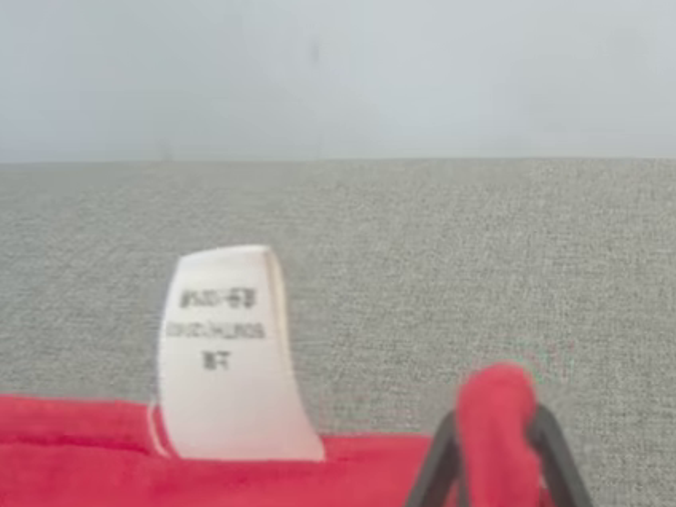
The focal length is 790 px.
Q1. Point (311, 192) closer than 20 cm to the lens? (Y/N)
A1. N

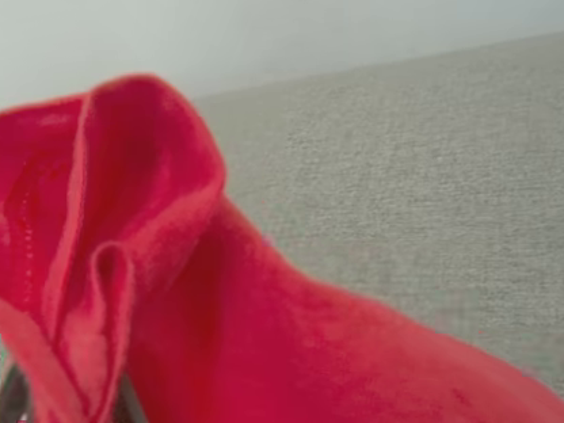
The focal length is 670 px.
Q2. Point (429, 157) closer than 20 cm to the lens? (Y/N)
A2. N

